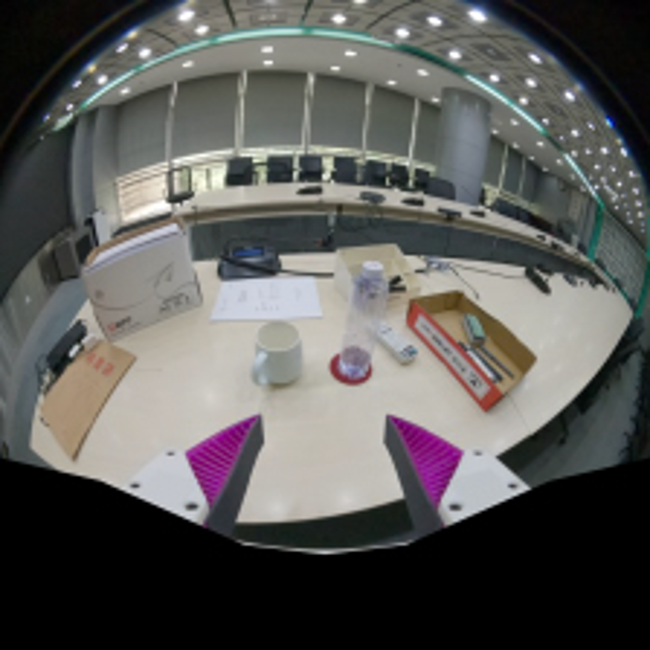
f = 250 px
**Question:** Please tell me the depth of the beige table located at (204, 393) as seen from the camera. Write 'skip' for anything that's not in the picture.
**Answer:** 44.4 centimeters, roughly.

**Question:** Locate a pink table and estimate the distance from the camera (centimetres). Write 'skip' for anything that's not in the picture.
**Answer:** skip

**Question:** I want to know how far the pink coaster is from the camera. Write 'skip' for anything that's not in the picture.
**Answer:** About 51.4 centimeters.

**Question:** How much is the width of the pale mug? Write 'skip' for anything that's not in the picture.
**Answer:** About 7.6 centimeters across.

